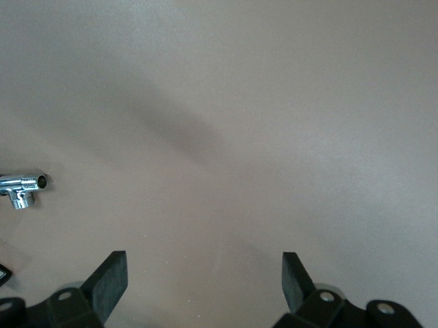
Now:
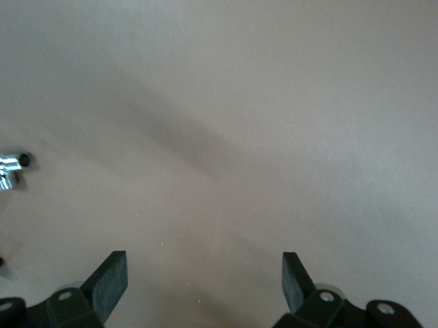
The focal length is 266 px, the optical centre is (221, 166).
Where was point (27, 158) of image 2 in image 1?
[44, 179]
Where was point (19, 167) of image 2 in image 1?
[36, 187]
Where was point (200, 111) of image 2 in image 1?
[209, 144]
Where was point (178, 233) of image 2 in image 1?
[182, 253]
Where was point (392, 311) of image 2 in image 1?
on the gripper
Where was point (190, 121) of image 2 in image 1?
[200, 153]
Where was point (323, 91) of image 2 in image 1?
[321, 132]
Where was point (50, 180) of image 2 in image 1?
[64, 200]
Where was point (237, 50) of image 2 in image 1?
[246, 93]
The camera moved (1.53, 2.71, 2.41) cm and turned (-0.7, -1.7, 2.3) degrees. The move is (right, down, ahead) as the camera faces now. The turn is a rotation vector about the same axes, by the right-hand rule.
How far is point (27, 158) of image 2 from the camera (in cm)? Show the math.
Same point in image 1: (44, 179)
Lens distortion: small
Corrected for the turn = (44, 179) rotated by (0.7, 1.7, -2.3) degrees = (56, 182)
Shift in x = 56 - 27 = 29 px
Pixels from centre = 56 - 221 = -165 px
Depth = (focal length × move right - pixels from centre × move ahead) / shift = (266 × 1.53 - (-165) × 2.41) / 29 = (406.98 - (-397.65)) / 29 = 804.63 / 29 = 27.7 cm
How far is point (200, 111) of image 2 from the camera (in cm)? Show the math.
Same point in image 1: (209, 144)
Lens distortion: small
Corrected for the turn = (209, 144) rotated by (0.7, 1.7, -2.3) degrees = (216, 141)
Shift in y = 141 - 111 = 30 px
Pixels from centre = 141 - 166 = -25 px
Depth = (focal length × move down - pixels from centre × move ahead) / shift = (266 × 2.71 - (-25) × 2.41) / 30 = (720.86 - (-60.25)) / 30 = 781.11 / 30 = 26.0 cm
